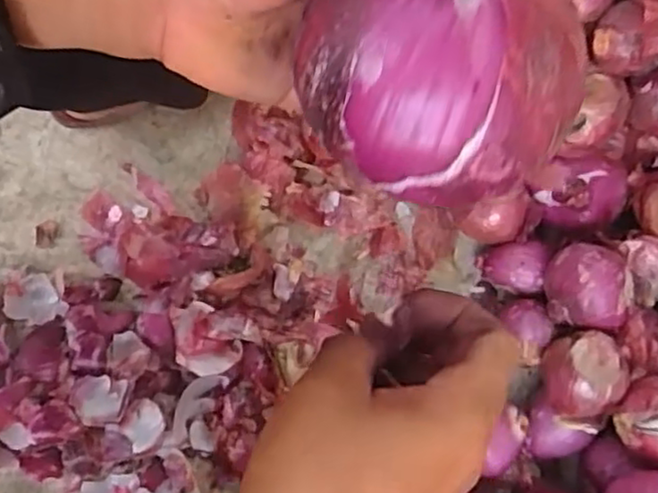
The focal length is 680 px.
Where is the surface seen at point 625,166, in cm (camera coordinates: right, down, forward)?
(29.8, -8.1, 71.3)

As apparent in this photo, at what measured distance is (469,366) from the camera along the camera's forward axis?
24.8cm

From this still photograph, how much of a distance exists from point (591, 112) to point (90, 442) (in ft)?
1.894

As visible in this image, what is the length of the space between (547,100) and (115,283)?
0.607 m

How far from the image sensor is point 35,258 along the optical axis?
2.351 feet

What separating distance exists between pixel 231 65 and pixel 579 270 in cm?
51.3

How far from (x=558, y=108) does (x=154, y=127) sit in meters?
0.624

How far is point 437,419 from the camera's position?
0.766 feet

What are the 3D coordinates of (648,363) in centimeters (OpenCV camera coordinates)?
(30.4, 11.2, 67.6)

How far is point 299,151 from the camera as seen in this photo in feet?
2.456

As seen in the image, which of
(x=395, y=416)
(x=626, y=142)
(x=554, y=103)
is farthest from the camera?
(x=626, y=142)

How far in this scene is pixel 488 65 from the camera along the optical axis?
7.33 inches

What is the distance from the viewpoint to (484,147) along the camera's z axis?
19.7 centimetres

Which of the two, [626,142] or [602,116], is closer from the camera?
[602,116]

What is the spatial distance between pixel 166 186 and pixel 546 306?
42.0cm

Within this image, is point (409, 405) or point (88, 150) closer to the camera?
point (409, 405)

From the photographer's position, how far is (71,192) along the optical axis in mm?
731

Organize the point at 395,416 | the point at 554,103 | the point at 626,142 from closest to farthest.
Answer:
1. the point at 554,103
2. the point at 395,416
3. the point at 626,142

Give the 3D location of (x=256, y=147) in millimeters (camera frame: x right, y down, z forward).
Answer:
(-81, -109, 752)

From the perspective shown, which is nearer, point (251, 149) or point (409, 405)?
point (409, 405)

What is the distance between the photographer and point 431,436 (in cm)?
23.0

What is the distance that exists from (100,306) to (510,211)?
1.440 feet

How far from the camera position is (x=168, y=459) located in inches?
27.14
